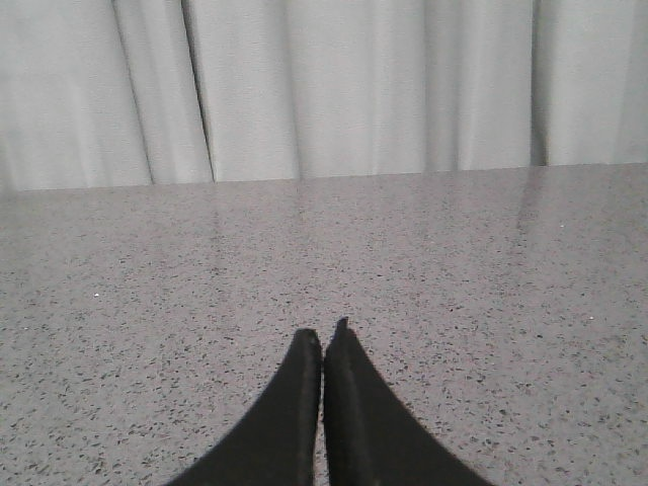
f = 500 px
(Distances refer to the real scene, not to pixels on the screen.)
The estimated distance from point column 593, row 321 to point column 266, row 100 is 39.5 centimetres.
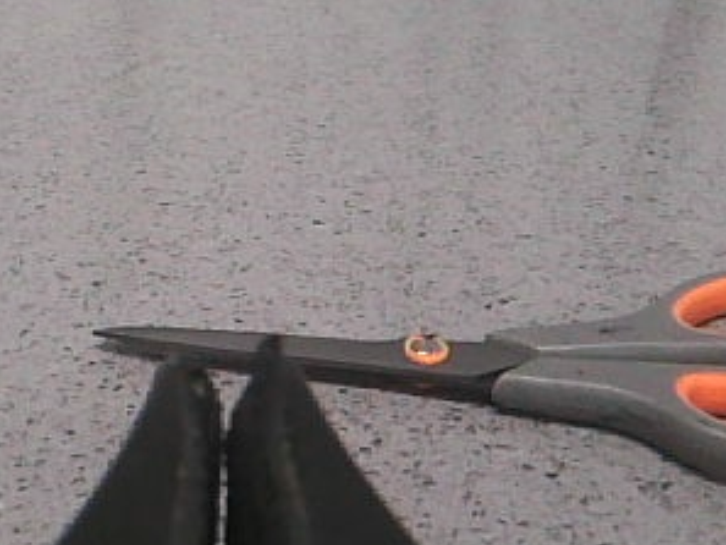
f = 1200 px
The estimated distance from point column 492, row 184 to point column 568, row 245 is 4.3 centimetres.
